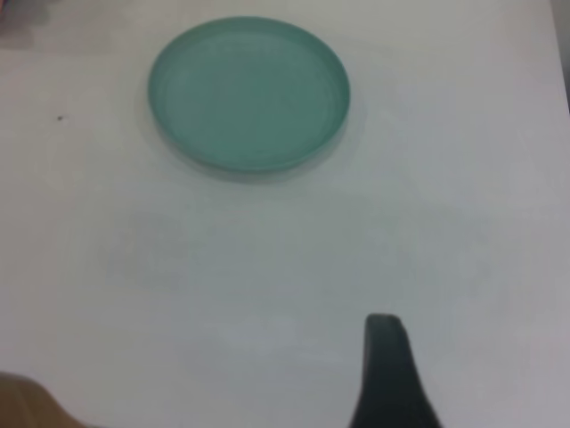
depth reading for the spot at x=257, y=158: 52.6 cm
distance from camera to the green plate near x=249, y=94: 56.6 cm
the spot at x=201, y=299 z-depth: 45.5 cm
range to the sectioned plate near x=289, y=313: Not found
